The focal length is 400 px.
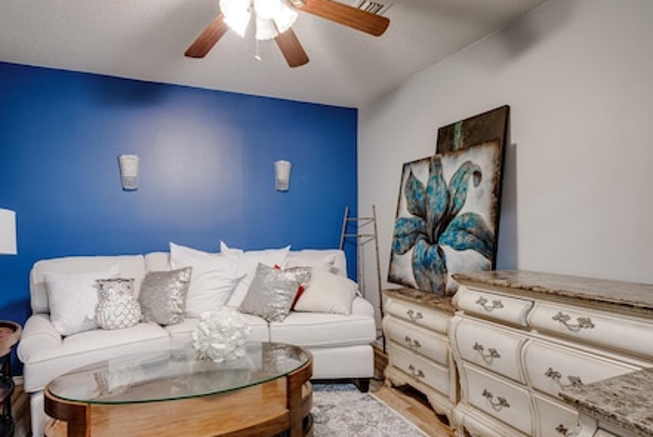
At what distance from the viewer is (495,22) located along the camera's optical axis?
2625 mm

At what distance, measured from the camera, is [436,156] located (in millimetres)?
3026

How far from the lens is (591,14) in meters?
2.18

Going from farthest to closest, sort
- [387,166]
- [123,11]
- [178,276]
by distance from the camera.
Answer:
[387,166], [178,276], [123,11]

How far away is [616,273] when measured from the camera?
80.7 inches

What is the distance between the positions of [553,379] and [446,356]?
71 centimetres

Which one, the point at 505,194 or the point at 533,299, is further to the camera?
the point at 505,194

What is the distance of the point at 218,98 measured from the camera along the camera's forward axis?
3.72m

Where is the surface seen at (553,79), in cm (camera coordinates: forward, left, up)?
(237, -130, 80)

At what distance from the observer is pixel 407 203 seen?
334cm

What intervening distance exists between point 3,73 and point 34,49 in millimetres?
455

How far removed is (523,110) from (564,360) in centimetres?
154

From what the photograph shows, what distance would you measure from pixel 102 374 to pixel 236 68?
241 centimetres

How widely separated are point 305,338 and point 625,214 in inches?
78.0

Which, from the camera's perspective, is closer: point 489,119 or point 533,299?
point 533,299

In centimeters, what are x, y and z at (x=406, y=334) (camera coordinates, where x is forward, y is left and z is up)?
(272, -54, -79)

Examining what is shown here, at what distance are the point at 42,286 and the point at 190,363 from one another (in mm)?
1468

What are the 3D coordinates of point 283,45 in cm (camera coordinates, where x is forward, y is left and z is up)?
(216, 24, 93)

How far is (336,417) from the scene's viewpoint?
2446 mm

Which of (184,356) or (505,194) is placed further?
(505,194)

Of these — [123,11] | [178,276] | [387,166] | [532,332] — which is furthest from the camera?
[387,166]

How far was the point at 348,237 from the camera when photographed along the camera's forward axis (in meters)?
4.32

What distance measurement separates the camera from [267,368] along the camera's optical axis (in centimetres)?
204
